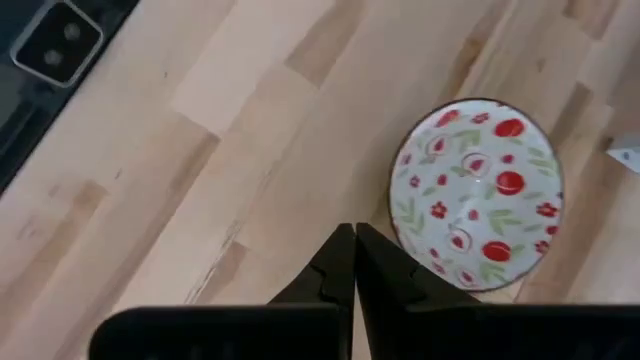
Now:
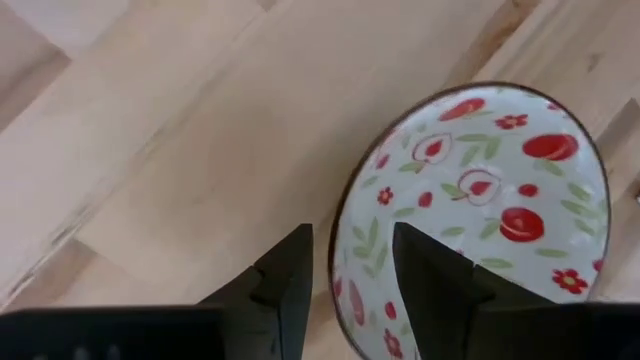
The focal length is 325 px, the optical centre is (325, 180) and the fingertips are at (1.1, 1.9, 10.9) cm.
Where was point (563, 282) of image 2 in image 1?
[543, 212]
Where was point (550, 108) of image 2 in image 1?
[499, 106]
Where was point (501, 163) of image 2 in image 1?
[485, 145]
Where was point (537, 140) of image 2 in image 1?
[500, 126]
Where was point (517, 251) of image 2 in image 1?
[512, 201]
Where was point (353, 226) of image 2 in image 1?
[398, 204]
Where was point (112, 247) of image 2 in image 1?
[255, 243]
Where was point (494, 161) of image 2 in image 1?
[480, 145]
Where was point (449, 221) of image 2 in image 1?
[462, 191]
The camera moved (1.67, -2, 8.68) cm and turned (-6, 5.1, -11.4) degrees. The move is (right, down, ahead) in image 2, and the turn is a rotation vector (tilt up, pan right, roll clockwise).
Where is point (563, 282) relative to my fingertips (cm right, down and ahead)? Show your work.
In image 1: (543, 212)
Lens distortion: small
Without the rotation = (543, 212) rotated by (6, -5.1, 11.4) degrees = (495, 214)
Parallax in x = 495 - 563 = -68 px
Pixels from centre = 495 - 325 = 170 px
Depth = (focal length × move right - pixels from centre × move ahead) / parallax = (325 × 1.67 - 170 × 8.68) / (-68) = (542.75 - 1475.6) / (-68) = -932.85 / (-68) = 13.7 cm
Right of the camera ≈ 10.2 cm
Down from the camera ≈ 4.4 cm
Offset = (right, down, depth) - fingertips = (10.2, 4.4, 13.7) - (1.1, 1.9, 10.9) = (9.1, 2.5, 2.8) cm
Between the fingers? no
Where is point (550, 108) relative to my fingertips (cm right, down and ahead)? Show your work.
In image 1: (499, 106)
Lens distortion: small
Without the rotation = (499, 106) rotated by (6, -5.1, 11.4) degrees = (481, 106)
Parallax in x = 481 - 550 = -69 px
Pixels from centre = 481 - 325 = 156 px
Depth = (focal length × move right - pixels from centre × move ahead) / parallax = (325 × 1.67 - 156 × 8.68) / (-69) = (542.75 - 1354.08) / (-69) = -811.33 / (-69) = 11.8 cm
Right of the camera = (x - centre x) × depth / focal length = (550 - 325) × 11.8 / 325 = 8.2 cm
Down from the camera = (y - centre y) × depth / focal length = (108 - 180) × 11.8 / 325 = -2.6 cm
Offset = (right, down, depth) - fingertips = (8.2, -2.6, 11.8) - (1.1, 1.9, 10.9) = (7.1, -4.5, 0.9) cm
Between the fingers? no
